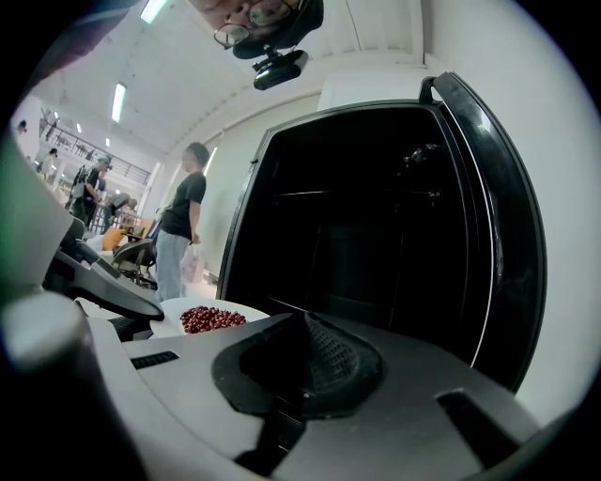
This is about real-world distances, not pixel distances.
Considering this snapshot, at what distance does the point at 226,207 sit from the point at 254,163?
3.925 feet

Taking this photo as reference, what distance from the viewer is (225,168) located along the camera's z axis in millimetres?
1479

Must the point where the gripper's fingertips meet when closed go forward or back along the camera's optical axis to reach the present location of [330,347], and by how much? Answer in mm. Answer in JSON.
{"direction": "back", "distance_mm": 34}

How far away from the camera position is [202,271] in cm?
124.4

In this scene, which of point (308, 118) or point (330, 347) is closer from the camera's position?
point (330, 347)

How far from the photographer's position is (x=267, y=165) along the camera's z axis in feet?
0.936

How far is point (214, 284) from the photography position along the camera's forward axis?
1234mm

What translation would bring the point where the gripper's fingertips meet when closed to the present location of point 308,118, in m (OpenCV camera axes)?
(0.019, -0.301, 0.135)

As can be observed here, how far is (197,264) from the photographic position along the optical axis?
1189mm

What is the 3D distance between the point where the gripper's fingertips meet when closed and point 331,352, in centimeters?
4.6

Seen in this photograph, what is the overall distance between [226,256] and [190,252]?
4.568ft

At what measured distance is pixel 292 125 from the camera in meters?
0.258

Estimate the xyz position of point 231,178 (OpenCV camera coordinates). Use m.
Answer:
(-0.763, -0.648, 1.358)

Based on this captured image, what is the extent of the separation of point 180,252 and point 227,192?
0.747m

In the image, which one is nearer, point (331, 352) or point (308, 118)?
point (331, 352)

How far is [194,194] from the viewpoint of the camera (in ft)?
2.957

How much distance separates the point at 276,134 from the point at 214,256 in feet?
4.350

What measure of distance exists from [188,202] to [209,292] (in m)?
0.741

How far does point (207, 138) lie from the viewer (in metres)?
2.123

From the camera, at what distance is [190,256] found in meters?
1.201

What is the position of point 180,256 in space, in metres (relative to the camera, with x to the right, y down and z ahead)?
(-0.991, 0.152, 0.936)

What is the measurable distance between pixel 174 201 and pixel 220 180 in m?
0.719

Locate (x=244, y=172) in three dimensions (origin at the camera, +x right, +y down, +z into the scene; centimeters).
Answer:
(-56.2, -64.0, 124.3)
